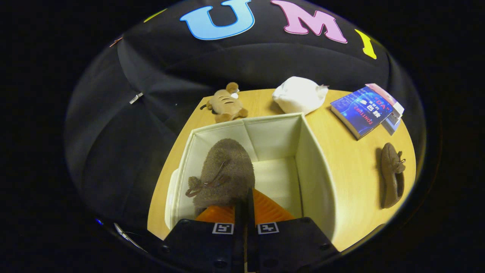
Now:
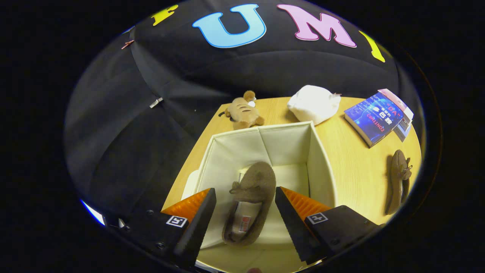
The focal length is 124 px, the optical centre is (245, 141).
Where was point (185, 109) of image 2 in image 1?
[165, 103]
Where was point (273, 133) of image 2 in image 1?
[259, 126]
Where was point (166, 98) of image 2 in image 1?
[146, 93]
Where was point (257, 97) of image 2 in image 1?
[240, 89]
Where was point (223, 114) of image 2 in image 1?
[205, 107]
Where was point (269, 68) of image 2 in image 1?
[254, 59]
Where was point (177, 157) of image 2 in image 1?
[159, 154]
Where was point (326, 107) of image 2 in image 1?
[312, 98]
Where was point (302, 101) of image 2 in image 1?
[288, 92]
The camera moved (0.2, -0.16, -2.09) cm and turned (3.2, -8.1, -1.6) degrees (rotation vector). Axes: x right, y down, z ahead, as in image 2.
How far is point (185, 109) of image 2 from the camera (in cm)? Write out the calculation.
Same point in image 1: (165, 103)
Lens distortion: too large to triangulate
Depth ≈ 75.9 cm
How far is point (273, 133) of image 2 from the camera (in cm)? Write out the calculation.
Same point in image 1: (259, 126)
Lens distortion: small
Without the rotation = (259, 126) rotated by (-3.2, 8.1, 1.6) degrees = (277, 133)
Shift in x = 277 − 273 = 4 px, too small to triangulate
Depth ≈ 20.9 cm
